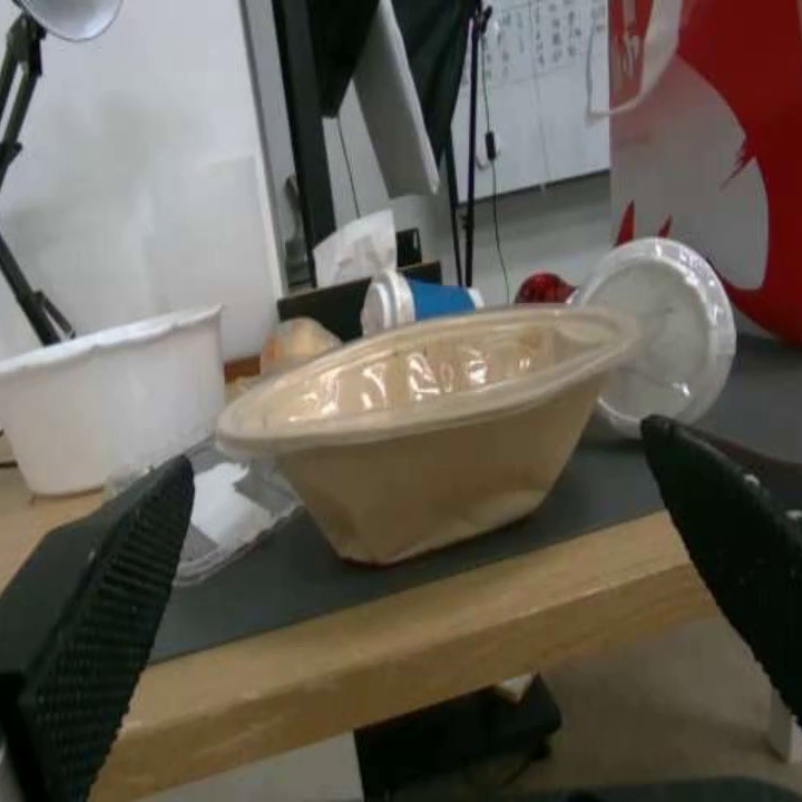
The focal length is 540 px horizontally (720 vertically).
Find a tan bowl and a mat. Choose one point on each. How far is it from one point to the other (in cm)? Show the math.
Tan bowl: at (424, 447), depth ≈ 21.3 cm
Mat: at (302, 567), depth ≈ 26.8 cm
Difference in the image plane ≈ 7.2 cm
Depth difference = 26.8 - 21.3 = 5.5 cm
Straight-line distance = sqrt(difference in the image plane^2 + depth difference^2) = sqrt(7.2^2 + 5.5^2) = 9.1 cm
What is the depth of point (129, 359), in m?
0.429
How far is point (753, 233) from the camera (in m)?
0.414
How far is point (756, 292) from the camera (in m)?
0.421
